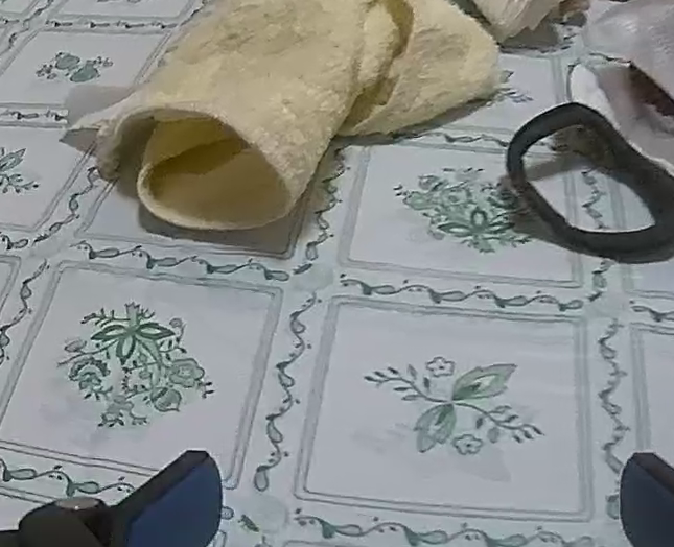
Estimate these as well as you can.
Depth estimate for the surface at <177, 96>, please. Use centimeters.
About 27.1 centimeters.
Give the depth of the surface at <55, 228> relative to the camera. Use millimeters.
Approximately 288 millimeters.
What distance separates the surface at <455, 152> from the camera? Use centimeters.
Roughly 31.1 centimeters from the viewpoint.
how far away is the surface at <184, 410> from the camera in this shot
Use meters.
0.233 meters.
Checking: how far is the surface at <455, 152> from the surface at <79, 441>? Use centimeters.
18.2 centimeters
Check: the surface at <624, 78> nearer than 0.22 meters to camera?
no
